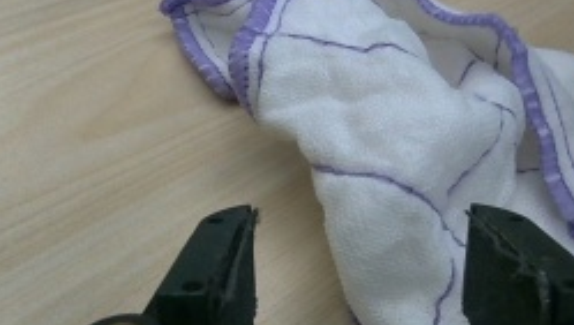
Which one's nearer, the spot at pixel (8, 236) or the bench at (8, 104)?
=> spot at pixel (8, 236)
